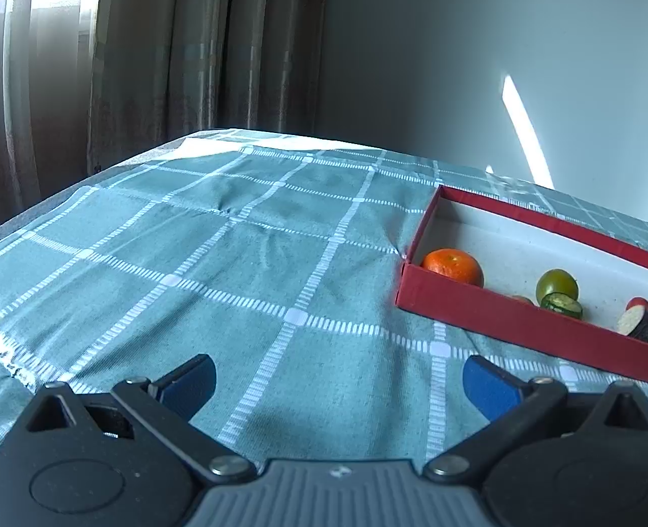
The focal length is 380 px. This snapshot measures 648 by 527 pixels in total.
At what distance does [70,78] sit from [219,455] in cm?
82.4

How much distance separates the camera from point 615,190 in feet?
2.820

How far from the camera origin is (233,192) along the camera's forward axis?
379mm

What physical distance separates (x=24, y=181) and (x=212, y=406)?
0.668 metres

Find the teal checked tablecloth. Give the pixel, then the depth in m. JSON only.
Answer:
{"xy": [249, 260], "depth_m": 0.273}

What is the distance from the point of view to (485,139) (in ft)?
3.409

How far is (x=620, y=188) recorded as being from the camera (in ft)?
2.774

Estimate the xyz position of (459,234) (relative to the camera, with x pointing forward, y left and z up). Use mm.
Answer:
(348, -131, 29)

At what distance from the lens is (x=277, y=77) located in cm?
107.9

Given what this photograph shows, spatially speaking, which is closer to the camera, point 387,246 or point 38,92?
point 387,246

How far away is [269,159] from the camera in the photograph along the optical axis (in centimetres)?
49.2

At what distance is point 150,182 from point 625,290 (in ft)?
1.721

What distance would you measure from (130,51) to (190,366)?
0.836 metres

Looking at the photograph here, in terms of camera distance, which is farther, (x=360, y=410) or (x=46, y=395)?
(x=360, y=410)

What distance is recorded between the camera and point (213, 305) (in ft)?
0.730

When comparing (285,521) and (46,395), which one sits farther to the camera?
(46,395)

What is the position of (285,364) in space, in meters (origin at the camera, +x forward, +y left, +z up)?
(0.190, 0.020, -0.052)

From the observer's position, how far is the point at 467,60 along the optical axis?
3.154 feet
